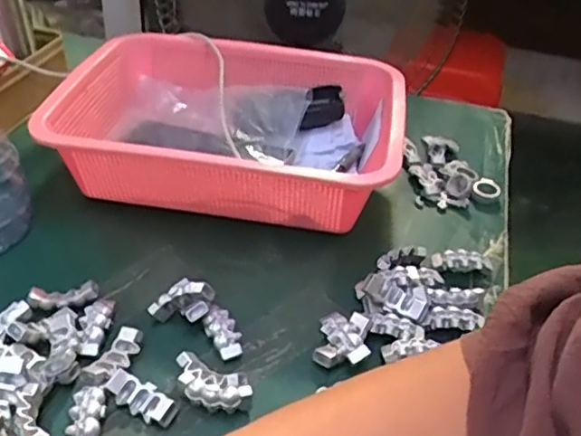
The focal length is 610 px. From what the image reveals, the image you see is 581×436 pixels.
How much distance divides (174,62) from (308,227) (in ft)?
0.780

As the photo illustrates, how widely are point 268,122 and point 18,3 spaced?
0.962 ft

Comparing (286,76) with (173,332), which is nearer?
(173,332)

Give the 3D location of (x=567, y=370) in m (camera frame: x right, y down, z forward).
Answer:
(0.119, 0.065, 0.261)

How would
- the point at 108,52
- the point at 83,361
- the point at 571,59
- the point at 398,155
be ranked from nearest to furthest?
the point at 83,361
the point at 398,155
the point at 108,52
the point at 571,59

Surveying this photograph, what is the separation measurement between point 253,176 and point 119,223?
13.6cm

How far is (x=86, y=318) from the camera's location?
420 millimetres

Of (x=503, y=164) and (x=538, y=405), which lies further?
(x=503, y=164)

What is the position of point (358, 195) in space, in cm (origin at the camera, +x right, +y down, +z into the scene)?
(5.2, -1.7, 46.4)

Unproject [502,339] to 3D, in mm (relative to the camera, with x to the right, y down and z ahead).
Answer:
(98, 56, 281)

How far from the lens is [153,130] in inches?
21.60

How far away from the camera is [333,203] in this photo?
48.0 cm

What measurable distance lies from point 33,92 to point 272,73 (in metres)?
0.250

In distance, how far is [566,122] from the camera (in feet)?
6.943

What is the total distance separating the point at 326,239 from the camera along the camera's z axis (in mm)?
518

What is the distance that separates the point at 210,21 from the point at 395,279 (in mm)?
446

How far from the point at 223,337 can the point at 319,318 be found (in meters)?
0.072

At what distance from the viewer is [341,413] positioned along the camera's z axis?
29.3 centimetres

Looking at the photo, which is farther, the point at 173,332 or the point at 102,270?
the point at 102,270

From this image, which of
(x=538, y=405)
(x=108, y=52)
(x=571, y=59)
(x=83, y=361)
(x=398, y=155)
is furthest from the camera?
(x=571, y=59)

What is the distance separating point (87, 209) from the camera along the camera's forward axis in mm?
530

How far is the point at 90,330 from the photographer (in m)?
0.412

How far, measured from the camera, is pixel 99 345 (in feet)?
1.342
